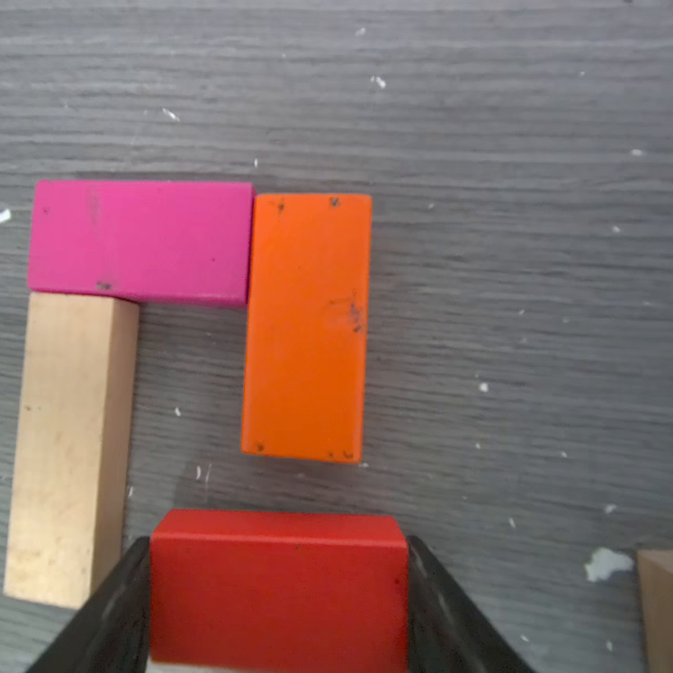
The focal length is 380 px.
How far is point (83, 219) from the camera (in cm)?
9.8
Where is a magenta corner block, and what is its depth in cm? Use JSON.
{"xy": [140, 241], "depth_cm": 9.5}
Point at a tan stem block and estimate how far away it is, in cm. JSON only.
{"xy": [72, 449], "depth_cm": 9.5}
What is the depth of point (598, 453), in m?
0.09
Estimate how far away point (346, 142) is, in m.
0.10
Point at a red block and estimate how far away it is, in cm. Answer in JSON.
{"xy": [279, 588], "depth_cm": 8.1}
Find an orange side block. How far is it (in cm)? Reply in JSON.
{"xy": [304, 326], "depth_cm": 8.9}
